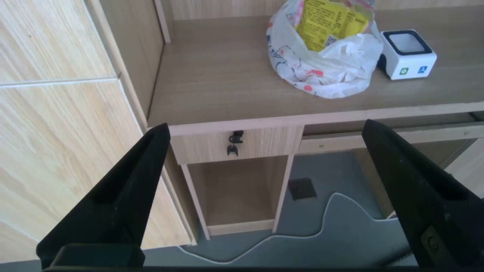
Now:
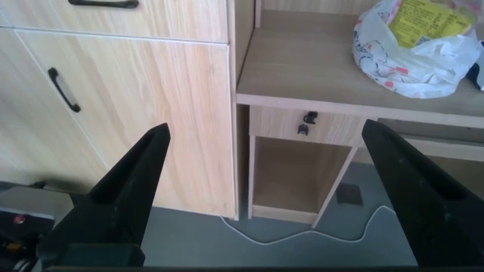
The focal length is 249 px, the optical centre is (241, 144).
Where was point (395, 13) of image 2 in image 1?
[300, 14]
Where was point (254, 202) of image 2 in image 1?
[208, 223]
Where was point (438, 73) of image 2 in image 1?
[350, 71]
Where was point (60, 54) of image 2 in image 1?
out of view
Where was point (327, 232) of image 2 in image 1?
[287, 233]
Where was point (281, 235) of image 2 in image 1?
[243, 248]
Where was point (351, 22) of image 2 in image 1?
[264, 24]
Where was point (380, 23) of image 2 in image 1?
[287, 27]
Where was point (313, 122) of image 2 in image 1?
[240, 141]
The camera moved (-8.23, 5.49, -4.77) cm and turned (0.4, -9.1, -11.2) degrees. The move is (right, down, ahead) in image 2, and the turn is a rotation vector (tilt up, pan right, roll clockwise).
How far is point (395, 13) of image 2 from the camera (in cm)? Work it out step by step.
In image 1: (300, 14)
Lens distortion: small
With the camera's turn undone = (300, 14) rotated by (-0.4, 9.1, 11.2) degrees = (369, 27)
Disparity in x = 369 - 395 = -26 px
Pixels from centre = 369 - 241 = 128 px
Depth = (focal length × move right - pixels from centre × move ahead) / disparity = (249 × (-8.23) - 128 × (-4.77)) / (-26) = (-2049.27 - (-610.56)) / (-26) = -1438.71 / (-26) = 55.3 cm
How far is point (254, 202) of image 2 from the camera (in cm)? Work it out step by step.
In image 1: (208, 223)
Lens distortion: small
With the camera's turn undone = (208, 223) rotated by (-0.4, 9.1, 11.2) degrees = (233, 220)
Disparity in x = 233 - 254 = -21 px
Pixels from centre = 233 - 241 = -8 px
Depth = (focal length × move right - pixels from centre × move ahead) / disparity = (249 × (-8.23) - (-8) × (-4.77)) / (-21) = (-2049.27 - 38.16) / (-21) = -2087.43 / (-21) = 99.4 cm
